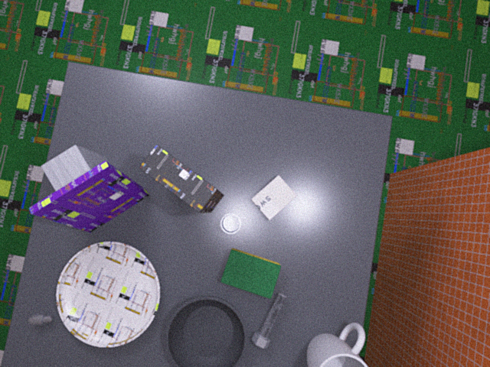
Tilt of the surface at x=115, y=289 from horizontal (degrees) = 0
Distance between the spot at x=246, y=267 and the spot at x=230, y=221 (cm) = 8.4
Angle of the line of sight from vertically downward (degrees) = 5
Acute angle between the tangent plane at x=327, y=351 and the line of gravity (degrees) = 1
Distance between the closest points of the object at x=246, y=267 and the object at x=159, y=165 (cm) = 7.1
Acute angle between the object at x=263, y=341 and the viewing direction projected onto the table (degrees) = 25
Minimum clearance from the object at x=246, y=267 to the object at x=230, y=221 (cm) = 2.6
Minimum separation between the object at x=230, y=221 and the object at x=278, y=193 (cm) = 3.6
